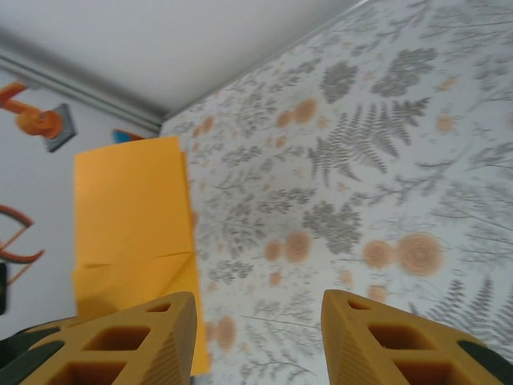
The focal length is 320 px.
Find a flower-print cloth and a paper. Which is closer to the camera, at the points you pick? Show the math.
Flower-print cloth: pixel (351, 164), depth ≈ 37.6 cm
Paper: pixel (136, 254), depth ≈ 25.2 cm
Comparison: 25.2 < 37.6
Answer: paper
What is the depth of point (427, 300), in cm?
27.9
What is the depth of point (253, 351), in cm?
40.7
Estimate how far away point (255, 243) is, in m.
0.460
